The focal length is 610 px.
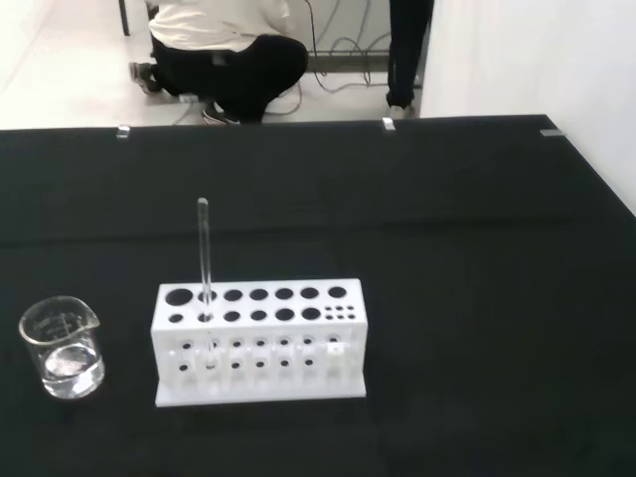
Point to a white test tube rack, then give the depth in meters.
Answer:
(260,341), 0.666 meters

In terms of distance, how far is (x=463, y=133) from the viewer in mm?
1173

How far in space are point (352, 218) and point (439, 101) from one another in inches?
43.52

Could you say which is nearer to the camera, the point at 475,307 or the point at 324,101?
the point at 475,307

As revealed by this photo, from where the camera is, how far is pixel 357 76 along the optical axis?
2.913m

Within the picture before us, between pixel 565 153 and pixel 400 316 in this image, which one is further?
pixel 565 153

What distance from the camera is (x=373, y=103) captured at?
2.697m

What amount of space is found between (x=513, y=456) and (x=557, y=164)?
62.8 centimetres

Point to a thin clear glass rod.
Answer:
(206, 253)

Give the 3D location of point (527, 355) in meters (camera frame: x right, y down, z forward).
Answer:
(0.251, 0.142, 0.745)

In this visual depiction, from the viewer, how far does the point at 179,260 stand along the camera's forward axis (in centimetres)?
85.4

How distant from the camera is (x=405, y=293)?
0.821 meters

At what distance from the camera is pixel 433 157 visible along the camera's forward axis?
1103 mm

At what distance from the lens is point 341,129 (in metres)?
1.167

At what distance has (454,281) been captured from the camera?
844 mm

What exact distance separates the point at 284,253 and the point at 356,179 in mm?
231

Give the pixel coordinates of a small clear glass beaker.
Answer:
[63,346]

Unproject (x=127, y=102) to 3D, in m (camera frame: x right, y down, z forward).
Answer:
(-0.807, -0.570, 2.555)

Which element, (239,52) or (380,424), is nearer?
(380,424)

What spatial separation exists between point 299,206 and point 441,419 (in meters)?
0.425
